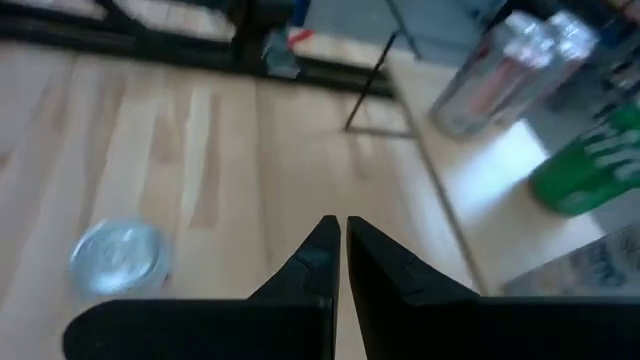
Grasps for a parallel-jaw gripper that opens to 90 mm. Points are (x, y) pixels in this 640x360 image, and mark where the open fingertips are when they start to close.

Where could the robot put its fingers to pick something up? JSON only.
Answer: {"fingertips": [[60, 299], [182, 247]]}

